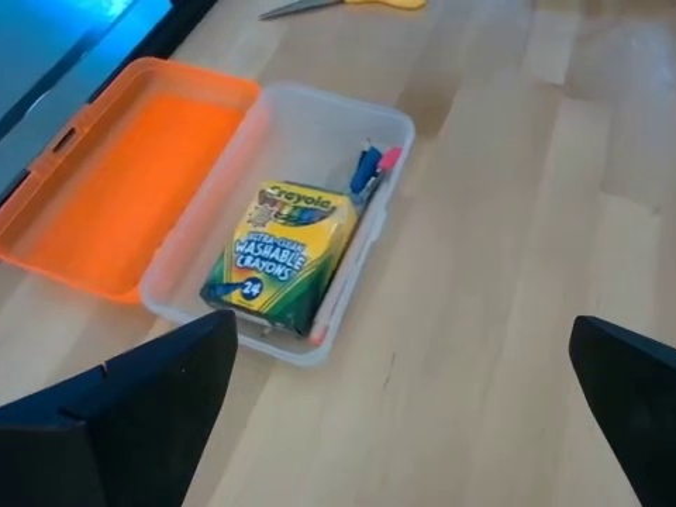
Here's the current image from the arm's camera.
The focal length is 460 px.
How much lateral travel brings the tool tip in line with the green-yellow crayon box at column 278, row 254? Answer: Close to 7 cm left.
fingertips to the red-tipped pencil at column 387, row 158 under 63 cm? (Y/N) Answer: Y
How far is the green-yellow crayon box at column 278, row 254 in front of your fingers, counting only the gripper's forward direction? Answer: Close to 19 cm.
